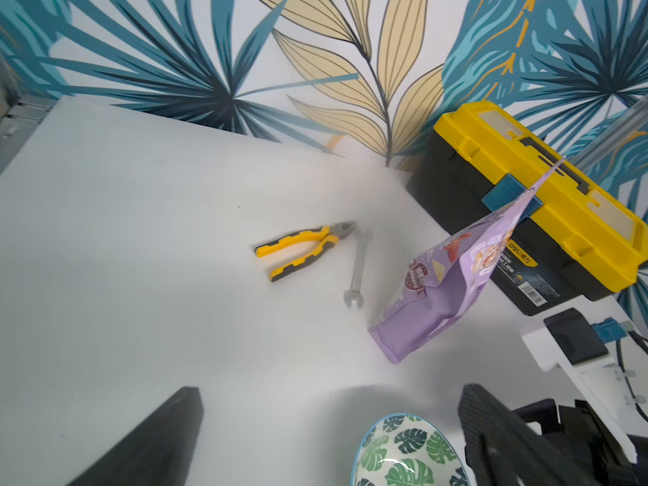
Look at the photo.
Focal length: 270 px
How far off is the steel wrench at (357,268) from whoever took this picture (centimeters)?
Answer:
I'd say 41.4 cm.
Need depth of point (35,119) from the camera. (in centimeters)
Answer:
Maybe 40.4 cm.
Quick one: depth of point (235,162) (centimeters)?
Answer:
About 46.1 cm from the camera.
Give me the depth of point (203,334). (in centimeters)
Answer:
Depth: 29.6 cm.
